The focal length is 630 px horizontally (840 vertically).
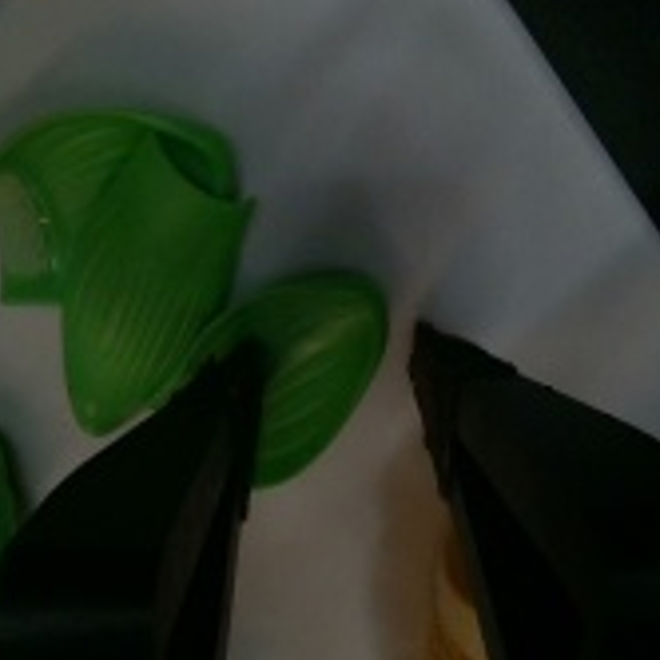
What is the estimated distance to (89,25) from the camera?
4.95 inches

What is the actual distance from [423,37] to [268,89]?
0.111 ft

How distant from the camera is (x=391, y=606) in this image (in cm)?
17.6

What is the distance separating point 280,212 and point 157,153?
0.031 metres

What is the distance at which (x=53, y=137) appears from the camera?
0.120 meters

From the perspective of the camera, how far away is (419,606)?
17.6 cm

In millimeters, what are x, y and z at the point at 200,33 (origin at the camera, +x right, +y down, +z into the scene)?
(-27, -46, 127)

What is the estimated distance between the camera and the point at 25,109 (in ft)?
0.425

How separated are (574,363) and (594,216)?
28 millimetres

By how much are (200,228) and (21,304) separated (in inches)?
1.95

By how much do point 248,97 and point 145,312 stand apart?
41 millimetres

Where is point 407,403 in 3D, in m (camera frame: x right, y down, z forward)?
(0.019, 0.014, 0.157)

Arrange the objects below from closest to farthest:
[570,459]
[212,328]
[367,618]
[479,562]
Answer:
[570,459] → [479,562] → [212,328] → [367,618]

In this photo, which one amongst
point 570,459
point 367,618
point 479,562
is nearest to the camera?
point 570,459

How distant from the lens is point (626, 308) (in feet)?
0.500

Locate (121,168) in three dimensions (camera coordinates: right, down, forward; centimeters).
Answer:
(-4.3, -2.5, 12.5)

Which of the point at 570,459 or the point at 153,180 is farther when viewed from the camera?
the point at 153,180

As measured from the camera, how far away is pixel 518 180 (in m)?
0.141

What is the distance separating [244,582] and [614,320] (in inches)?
4.24

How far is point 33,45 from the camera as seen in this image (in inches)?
4.96

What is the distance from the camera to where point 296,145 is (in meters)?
0.136

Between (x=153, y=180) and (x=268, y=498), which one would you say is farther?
(x=268, y=498)

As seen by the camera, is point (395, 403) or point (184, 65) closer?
point (184, 65)
